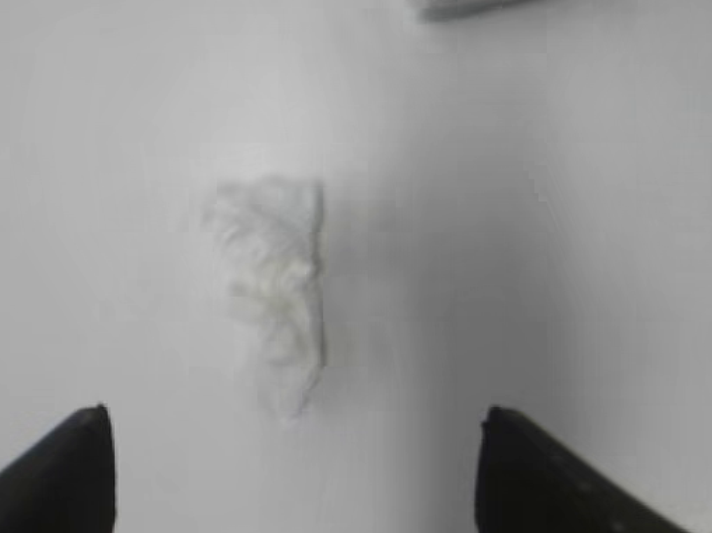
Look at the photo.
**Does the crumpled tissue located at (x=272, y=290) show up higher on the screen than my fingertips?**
yes

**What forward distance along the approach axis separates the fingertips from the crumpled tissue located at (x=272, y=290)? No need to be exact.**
14 centimetres

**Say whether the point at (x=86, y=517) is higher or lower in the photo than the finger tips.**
lower

